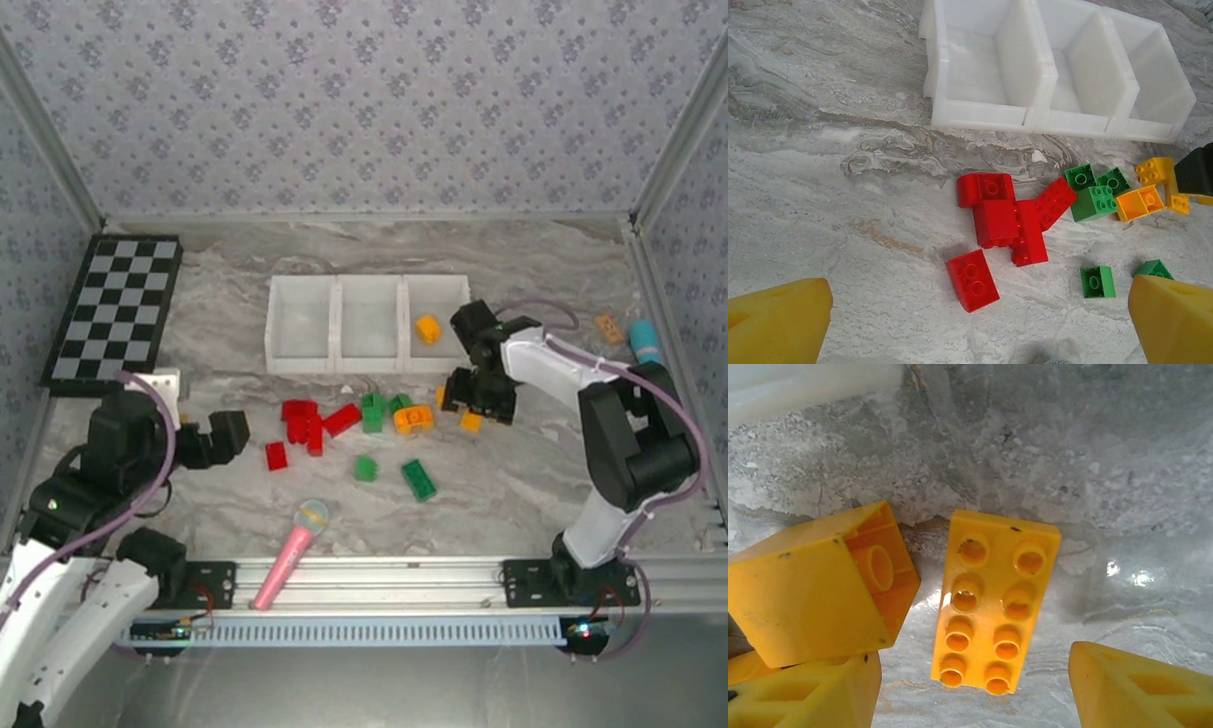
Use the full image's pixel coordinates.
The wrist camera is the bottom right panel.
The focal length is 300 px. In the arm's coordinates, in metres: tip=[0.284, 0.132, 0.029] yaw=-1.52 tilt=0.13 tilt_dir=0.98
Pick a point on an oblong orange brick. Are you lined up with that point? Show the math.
Oblong orange brick: pixel (995, 600)
Spot straight below the gripper: (976, 644)
Gap right in the picture ≈ 0.006 m
Gap up in the picture ≈ 0.018 m
Picture right, in the arm's axes = (cos(yaw), sin(yaw)) = (cos(-1.52), sin(-1.52)) = (0.051, -0.999)
Picture up, in the arm's axes = (-sin(yaw), cos(yaw)) = (0.999, 0.051)
Move = gap right · picture right + gap up · picture up = 0.006 · (0.051, -0.999) + 0.018 · (0.999, 0.051) = (0.018, -0.005) m
Target = tip + move = (0.284, 0.132) + (0.018, -0.005) = (0.302, 0.127) m
Distance to move = √(0.018² + (-0.005)²) = 0.019 m
Lined up (within 0.02 m)? 0.019 < 0.02, so yes
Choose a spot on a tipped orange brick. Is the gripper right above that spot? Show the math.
Tipped orange brick: pixel (819, 591)
Spot straight below the gripper: (976, 644)
Gap right in the picture ≈ -0.035 m
Gap up in the picture ≈ 0.032 m
Picture right, in the arm's axes = (cos(yaw), sin(yaw)) = (cos(-1.52), sin(-1.52)) = (0.051, -0.999)
Picture up, in the arm's axes = (-sin(yaw), cos(yaw)) = (0.999, 0.051)
Move = gap right · picture right + gap up · picture up = -0.035 · (0.051, -0.999) + 0.032 · (0.999, 0.051) = (0.030, 0.037) m
Target = tip + move = (0.284, 0.132) + (0.030, 0.037) = (0.314, 0.169) m
Distance to move = √(0.030² + 0.037²) = 0.048 m
Lined up (within 0.02 m)? 0.048 ≥ 0.02, so no
